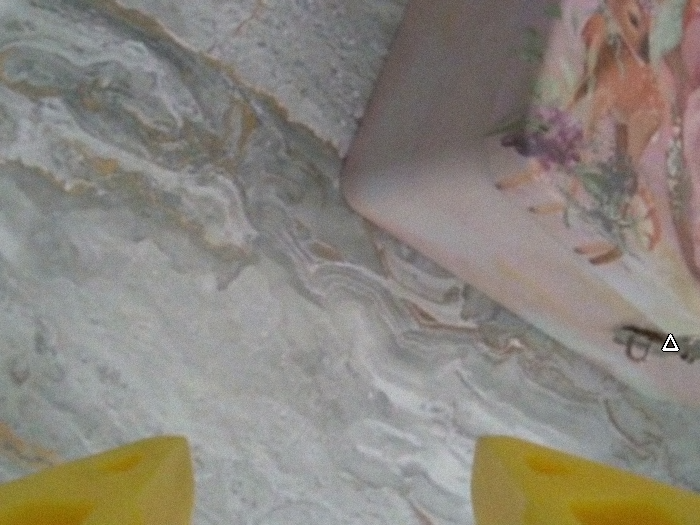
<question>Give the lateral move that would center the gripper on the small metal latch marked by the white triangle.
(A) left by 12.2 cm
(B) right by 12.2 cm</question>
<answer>B</answer>
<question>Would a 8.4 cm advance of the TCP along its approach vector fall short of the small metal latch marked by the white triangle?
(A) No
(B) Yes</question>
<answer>B</answer>
